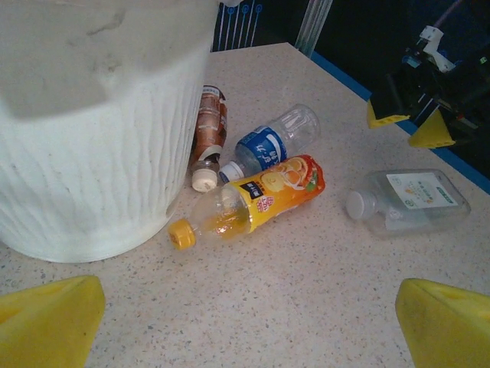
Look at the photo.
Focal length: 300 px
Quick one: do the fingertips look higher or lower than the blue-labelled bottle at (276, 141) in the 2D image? lower
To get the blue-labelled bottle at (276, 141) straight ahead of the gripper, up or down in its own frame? down
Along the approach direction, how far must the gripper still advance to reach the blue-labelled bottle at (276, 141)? 31.6 cm
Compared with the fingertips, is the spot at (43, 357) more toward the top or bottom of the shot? bottom
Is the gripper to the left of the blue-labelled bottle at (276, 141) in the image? yes
